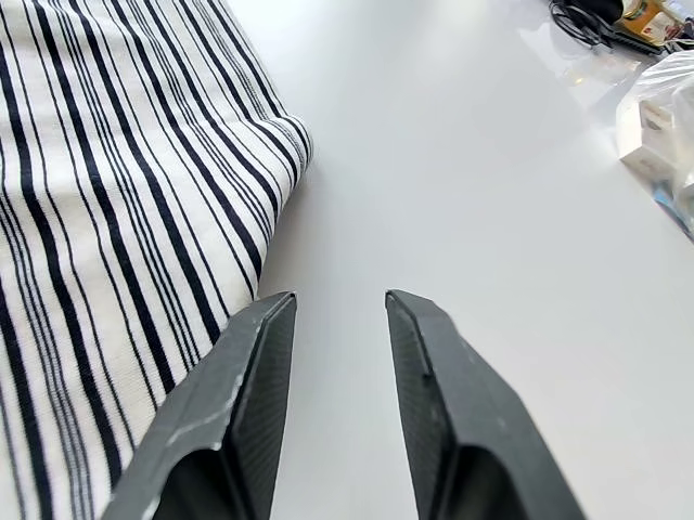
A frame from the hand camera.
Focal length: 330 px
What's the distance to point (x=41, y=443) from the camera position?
Around 0.091 m

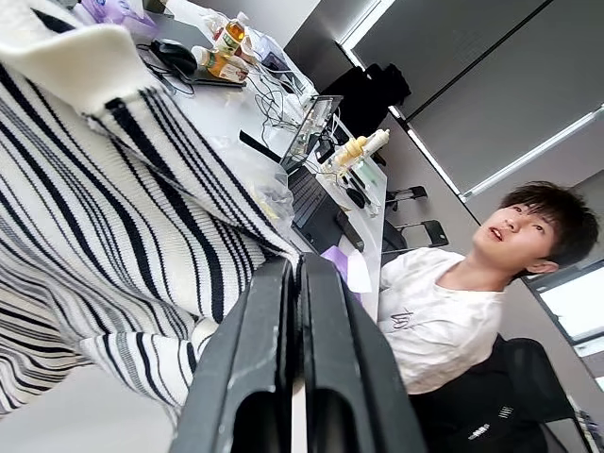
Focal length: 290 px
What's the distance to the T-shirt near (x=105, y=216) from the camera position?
Around 0.112 m

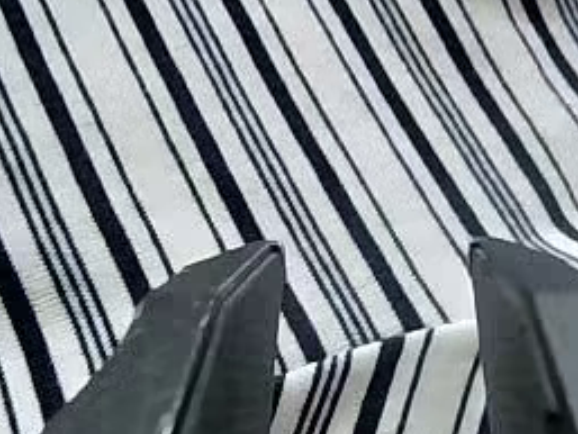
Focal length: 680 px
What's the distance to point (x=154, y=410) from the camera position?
Around 0.065 m

